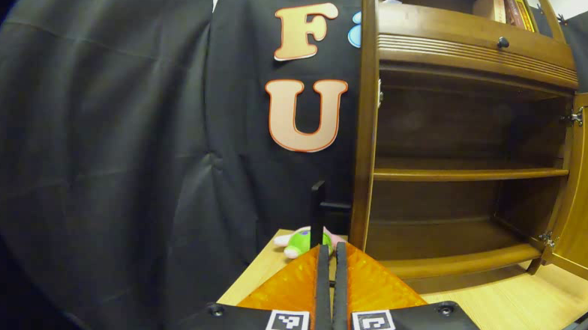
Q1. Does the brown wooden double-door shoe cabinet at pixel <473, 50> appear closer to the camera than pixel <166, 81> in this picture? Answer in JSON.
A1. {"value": true}

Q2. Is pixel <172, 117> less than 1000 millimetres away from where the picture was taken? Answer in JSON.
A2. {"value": true}

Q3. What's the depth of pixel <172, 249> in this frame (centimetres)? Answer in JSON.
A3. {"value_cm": 78.1}

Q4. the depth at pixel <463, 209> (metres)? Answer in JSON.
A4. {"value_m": 0.727}

